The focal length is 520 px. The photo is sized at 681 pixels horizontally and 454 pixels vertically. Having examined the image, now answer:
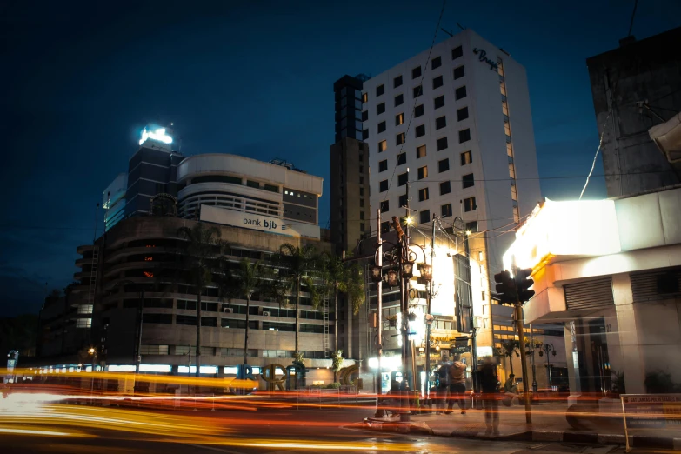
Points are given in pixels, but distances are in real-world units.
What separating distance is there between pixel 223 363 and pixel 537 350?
42.3 metres

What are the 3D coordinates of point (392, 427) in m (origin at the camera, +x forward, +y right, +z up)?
(15.66, 1.57, -6.02)

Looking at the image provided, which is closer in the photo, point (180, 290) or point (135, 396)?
point (135, 396)

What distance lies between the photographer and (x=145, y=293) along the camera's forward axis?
64938mm

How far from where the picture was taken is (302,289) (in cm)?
7794

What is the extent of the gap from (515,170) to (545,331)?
2351 cm

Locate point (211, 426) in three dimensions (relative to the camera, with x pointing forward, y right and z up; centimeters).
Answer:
(1664, -410, -636)

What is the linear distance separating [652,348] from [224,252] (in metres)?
54.1

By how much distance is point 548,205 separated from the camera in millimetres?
18047

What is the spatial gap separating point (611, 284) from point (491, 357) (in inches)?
1829

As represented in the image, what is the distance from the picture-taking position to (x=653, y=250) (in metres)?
16.2

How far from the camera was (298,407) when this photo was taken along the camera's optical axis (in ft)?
111

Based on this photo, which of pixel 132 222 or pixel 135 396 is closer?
pixel 135 396

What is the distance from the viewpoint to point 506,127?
259ft

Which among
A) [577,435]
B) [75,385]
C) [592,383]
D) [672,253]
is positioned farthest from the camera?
[75,385]

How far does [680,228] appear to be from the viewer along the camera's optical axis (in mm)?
15633

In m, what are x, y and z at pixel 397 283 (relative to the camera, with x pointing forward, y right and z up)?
(19.28, 2.09, -2.07)

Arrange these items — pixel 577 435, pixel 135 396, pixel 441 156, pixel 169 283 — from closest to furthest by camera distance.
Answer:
1. pixel 577 435
2. pixel 135 396
3. pixel 169 283
4. pixel 441 156

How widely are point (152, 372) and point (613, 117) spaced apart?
5756 cm

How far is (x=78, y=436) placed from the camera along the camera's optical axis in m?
13.1

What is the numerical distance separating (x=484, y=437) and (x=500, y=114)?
70.7 m

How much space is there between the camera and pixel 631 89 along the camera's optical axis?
70.4 ft

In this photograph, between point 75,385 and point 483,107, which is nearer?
point 75,385
